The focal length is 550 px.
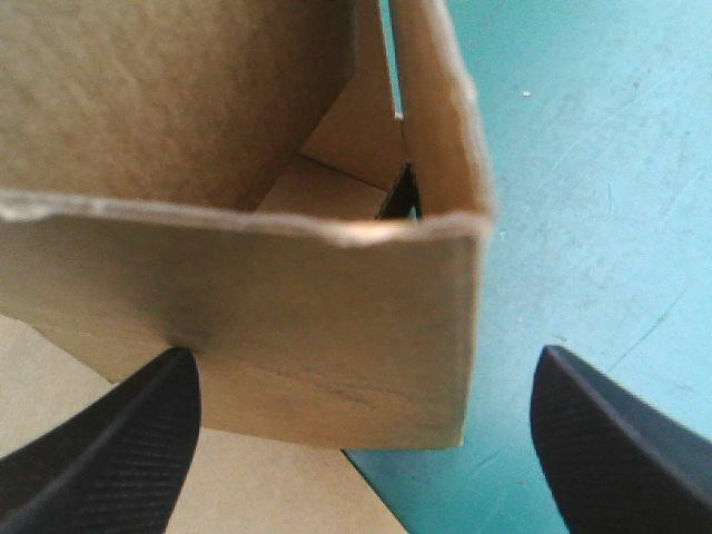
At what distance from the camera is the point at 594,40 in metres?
0.27

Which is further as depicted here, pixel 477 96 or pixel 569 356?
pixel 477 96

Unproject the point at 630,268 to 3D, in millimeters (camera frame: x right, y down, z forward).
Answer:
(112, 11, 224)

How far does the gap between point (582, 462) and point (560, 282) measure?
13.8 centimetres

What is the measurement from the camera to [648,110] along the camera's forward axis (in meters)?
0.25

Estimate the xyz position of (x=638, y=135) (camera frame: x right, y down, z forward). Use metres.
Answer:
(0.125, -0.047, 0.244)

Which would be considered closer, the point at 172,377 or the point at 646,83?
the point at 172,377

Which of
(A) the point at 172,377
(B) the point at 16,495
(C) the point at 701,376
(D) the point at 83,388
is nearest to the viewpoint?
(B) the point at 16,495

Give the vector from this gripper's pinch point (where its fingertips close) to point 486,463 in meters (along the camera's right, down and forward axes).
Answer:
(0.048, 0.051, 0.084)

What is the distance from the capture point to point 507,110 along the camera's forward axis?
260 mm

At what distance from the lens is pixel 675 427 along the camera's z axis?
3.38 inches

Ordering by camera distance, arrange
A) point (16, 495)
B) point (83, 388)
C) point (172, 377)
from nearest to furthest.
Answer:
point (16, 495), point (172, 377), point (83, 388)

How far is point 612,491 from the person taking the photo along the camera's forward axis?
0.09m

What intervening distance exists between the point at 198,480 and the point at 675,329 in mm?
195

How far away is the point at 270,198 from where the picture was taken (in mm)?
262

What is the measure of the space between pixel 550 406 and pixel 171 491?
0.08m

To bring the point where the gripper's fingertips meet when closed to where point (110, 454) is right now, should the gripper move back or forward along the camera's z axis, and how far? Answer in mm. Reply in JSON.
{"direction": "back", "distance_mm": 39}

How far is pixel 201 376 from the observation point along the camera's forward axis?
137 millimetres

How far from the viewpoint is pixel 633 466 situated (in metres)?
0.08

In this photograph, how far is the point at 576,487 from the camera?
100 millimetres

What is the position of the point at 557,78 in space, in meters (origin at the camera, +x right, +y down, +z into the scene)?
(0.096, -0.077, 0.261)

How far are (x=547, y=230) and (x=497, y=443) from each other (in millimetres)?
90

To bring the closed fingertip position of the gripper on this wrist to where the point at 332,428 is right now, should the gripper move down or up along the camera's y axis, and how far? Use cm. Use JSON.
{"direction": "down", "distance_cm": 2.7}

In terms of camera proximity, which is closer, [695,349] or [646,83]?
[695,349]

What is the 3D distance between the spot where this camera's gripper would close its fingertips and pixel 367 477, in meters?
0.11

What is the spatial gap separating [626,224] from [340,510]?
16.2 centimetres

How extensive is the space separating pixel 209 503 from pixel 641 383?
0.17m
